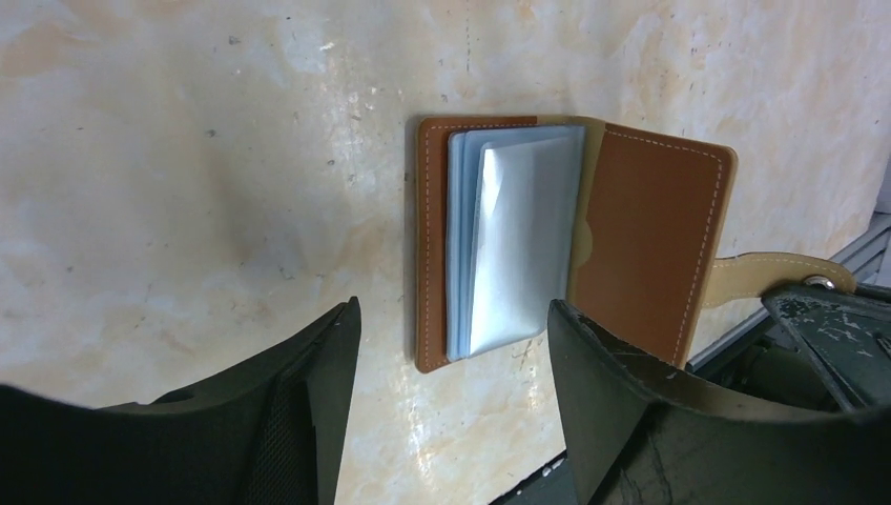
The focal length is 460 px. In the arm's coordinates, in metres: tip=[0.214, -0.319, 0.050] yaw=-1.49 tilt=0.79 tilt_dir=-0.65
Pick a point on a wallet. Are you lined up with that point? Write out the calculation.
Wallet: pixel (650, 189)
Spot straight below the gripper: (399, 277)
Error right in the image ~ 0.076 m
Error up in the image ~ 0.035 m
Image right, in the arm's axes = (cos(yaw), sin(yaw)) = (cos(-1.49), sin(-1.49)) = (0.081, -0.997)
Image up, in the arm's axes = (-sin(yaw), cos(yaw)) = (0.997, 0.081)
Move = error right * image right + error up * image up = 0.076 * (0.081, -0.997) + 0.035 * (0.997, 0.081) = (0.041, -0.073) m
Goal = tip + move = (0.214, -0.319) + (0.041, -0.073) = (0.255, -0.392) m
Length of the move = sqrt(0.041**2 + (-0.073)**2) = 0.084 m
Lined up (within 0.02 m)? 0.084 >= 0.02, so no
